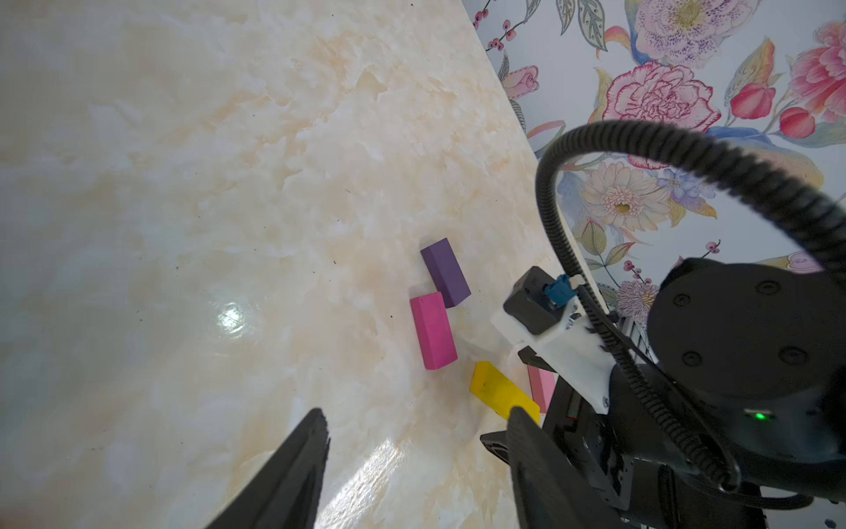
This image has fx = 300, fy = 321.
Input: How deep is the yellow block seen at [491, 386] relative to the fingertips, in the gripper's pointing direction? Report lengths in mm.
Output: About 138 millimeters along the axis.
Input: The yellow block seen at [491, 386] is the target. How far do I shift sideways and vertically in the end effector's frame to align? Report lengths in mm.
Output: It's 69 millimeters to the right and 142 millimeters down in the gripper's frame.
